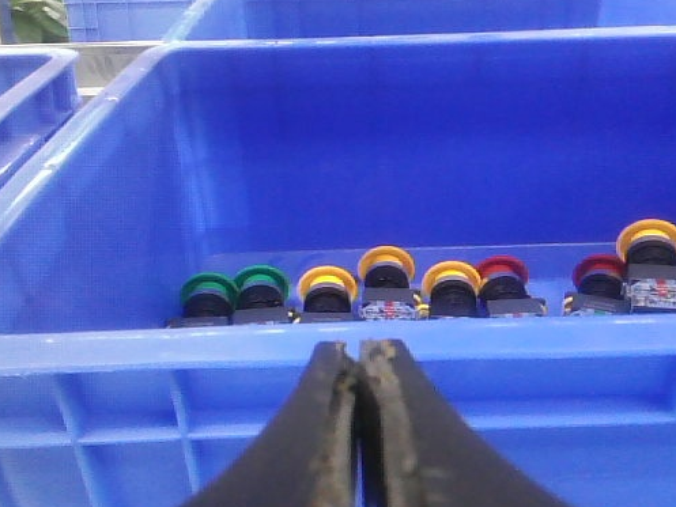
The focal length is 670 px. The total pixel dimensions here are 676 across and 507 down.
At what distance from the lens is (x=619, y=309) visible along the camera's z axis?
38.1 cm

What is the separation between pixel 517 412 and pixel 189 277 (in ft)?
1.065

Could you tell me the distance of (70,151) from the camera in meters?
0.285

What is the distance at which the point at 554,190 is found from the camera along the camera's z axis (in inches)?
18.50

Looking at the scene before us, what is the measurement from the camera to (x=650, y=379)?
0.180 metres

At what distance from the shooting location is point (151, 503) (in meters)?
0.205

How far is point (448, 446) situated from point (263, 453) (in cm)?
2.1

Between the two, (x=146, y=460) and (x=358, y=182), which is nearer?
(x=146, y=460)

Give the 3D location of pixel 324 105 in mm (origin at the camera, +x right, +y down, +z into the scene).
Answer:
(-9, -99, 444)

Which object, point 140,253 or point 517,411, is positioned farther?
point 140,253

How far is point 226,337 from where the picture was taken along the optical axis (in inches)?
6.95

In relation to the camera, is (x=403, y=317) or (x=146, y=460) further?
(x=403, y=317)

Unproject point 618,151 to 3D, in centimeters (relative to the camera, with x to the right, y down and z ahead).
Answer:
(19.1, -7.0, 45.4)

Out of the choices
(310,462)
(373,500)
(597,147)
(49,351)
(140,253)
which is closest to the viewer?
(310,462)

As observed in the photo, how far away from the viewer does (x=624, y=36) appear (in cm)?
42.8

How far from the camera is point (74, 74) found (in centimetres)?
43.3

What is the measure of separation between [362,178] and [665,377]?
1.018 ft

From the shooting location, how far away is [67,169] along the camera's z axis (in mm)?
279

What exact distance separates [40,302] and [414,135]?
27.5 cm

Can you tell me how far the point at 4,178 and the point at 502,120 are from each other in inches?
11.72

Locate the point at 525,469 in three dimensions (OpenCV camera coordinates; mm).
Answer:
(54, 62, 196)

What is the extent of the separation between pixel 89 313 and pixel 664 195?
1.308 ft

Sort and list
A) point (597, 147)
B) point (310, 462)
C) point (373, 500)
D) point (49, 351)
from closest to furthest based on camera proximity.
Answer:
point (310, 462) < point (373, 500) < point (49, 351) < point (597, 147)
